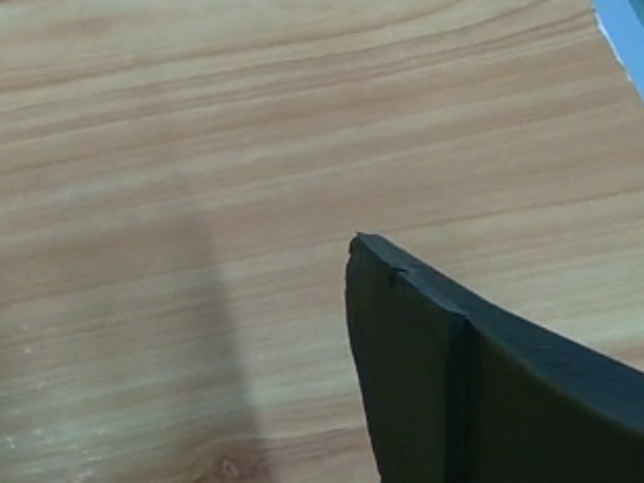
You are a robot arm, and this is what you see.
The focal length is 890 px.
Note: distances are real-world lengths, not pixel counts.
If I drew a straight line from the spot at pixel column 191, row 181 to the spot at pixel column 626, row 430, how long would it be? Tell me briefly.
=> Close to 5.8 inches.
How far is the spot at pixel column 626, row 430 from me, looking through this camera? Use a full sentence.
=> The camera is 3.1 inches from the spot at pixel column 626, row 430.
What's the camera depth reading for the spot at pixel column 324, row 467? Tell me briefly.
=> That's 8.0 inches.
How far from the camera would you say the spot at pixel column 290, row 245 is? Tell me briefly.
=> Looks like 8.5 inches.
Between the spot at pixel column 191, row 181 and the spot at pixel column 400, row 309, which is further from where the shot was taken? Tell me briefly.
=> the spot at pixel column 191, row 181
